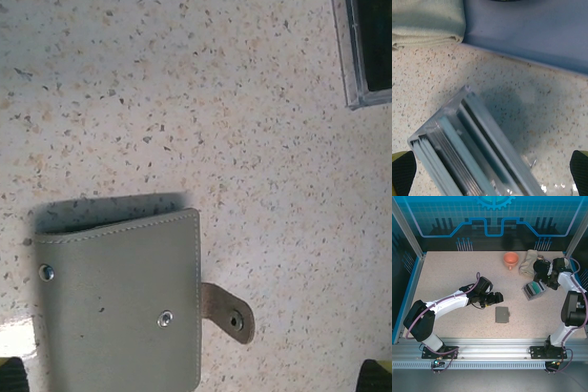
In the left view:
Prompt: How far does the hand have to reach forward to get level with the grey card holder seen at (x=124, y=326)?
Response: 7.9 centimeters

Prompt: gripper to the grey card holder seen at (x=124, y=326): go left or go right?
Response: Left

